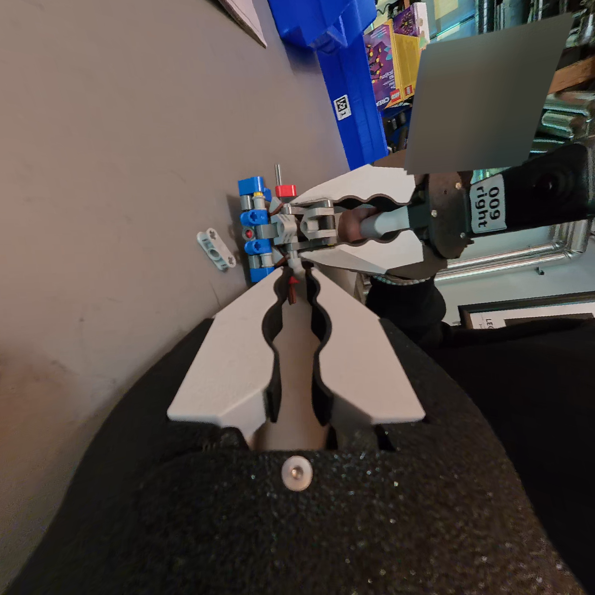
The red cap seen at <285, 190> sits 15 cm from the camera.
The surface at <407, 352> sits 8 cm from the camera.
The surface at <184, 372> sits 8 cm from the camera.
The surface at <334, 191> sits 16 cm from the camera.
